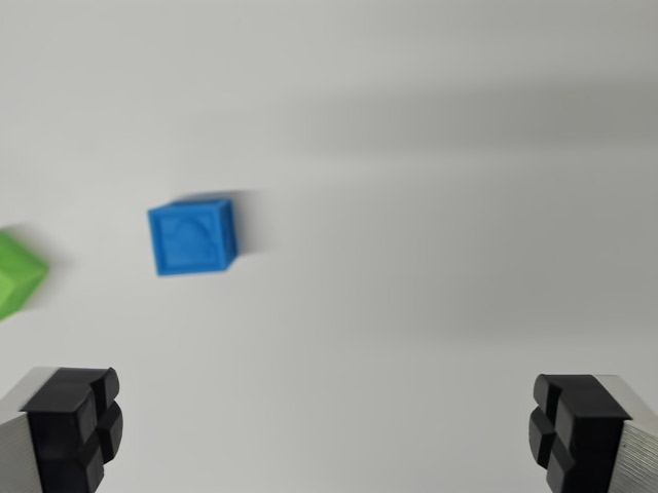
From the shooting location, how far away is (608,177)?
0.448 m

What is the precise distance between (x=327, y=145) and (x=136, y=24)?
181 millimetres

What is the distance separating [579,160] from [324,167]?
217 mm

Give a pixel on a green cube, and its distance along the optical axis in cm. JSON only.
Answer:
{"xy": [17, 272], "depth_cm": 42.2}

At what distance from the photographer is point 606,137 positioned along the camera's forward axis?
0.442m

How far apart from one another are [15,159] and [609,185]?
0.505 meters

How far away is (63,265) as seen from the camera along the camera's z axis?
0.460 meters

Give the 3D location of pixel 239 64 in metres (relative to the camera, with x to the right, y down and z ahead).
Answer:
(-0.080, -0.151, 0.429)

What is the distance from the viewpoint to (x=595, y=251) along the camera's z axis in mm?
460

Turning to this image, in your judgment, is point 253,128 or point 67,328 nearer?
point 253,128

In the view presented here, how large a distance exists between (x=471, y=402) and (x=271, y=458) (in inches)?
7.68

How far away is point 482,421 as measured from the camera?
1.606 feet

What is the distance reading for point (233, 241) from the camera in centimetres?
44.6

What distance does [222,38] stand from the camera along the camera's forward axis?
1.396 feet

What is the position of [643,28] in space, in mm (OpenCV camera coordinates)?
(249, -179, 426)

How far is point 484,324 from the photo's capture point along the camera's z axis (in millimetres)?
472

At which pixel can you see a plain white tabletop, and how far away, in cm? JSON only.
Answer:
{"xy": [432, 205], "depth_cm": 45.2}

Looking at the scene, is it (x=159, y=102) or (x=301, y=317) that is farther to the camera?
(x=301, y=317)

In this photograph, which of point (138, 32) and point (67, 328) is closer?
point (138, 32)

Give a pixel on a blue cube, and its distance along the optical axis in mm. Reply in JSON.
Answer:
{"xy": [192, 234], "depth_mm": 405}
